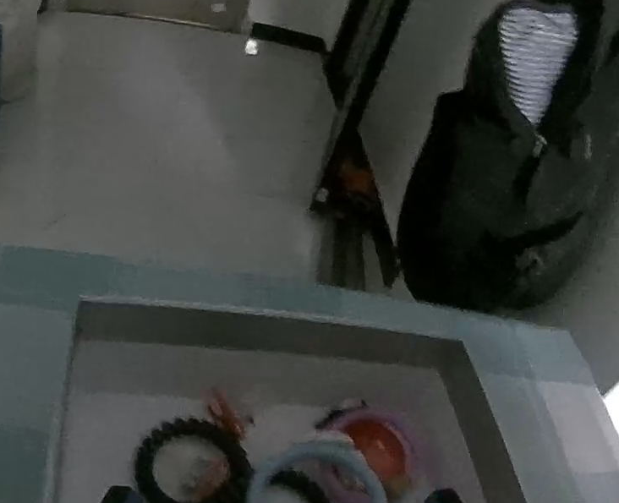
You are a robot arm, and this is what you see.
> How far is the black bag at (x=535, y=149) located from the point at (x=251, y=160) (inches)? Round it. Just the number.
37
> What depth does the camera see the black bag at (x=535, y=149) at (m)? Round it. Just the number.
0.49
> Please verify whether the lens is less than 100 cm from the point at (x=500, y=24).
yes
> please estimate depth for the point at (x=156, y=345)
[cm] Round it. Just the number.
21
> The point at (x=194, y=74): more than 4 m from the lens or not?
no
